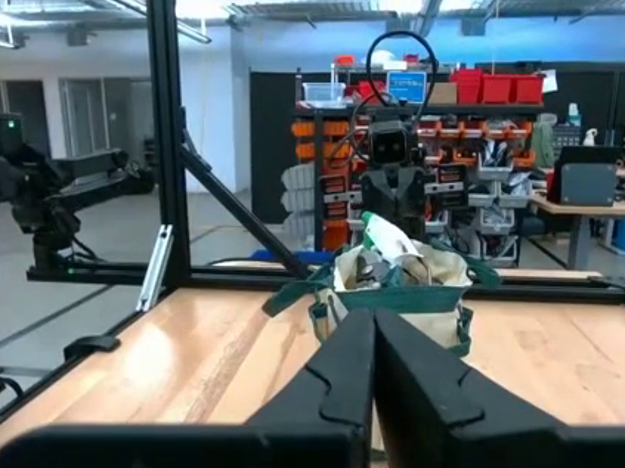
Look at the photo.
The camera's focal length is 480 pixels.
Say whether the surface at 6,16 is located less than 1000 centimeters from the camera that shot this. yes
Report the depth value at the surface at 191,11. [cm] Somewhere near 466.3 centimeters.
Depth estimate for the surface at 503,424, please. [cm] It's 5.6 centimeters away.
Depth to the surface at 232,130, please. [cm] 487.2 centimeters from the camera.
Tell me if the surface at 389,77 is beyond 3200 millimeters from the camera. no
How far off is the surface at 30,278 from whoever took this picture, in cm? The surface at 30,278 sits about 84.0 centimeters away.
